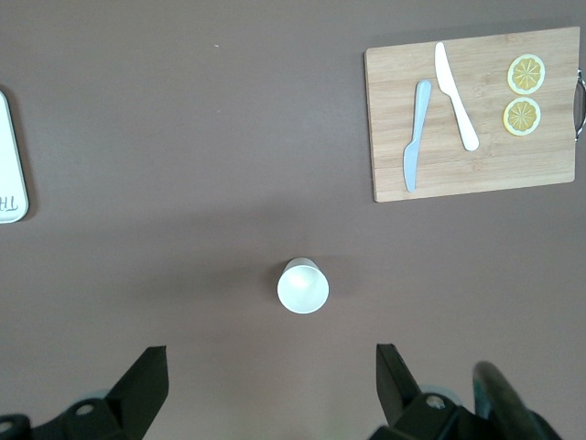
Estimate the distance from the camera to the wooden cutting board near (x=507, y=160). Give it in m. Just the number.
0.576

The cup near (x=302, y=288) width? Give it in m. Just the number.
0.077

For this image, determine the depth of the cup near (x=302, y=288). Give it in m. Just the number.
0.548

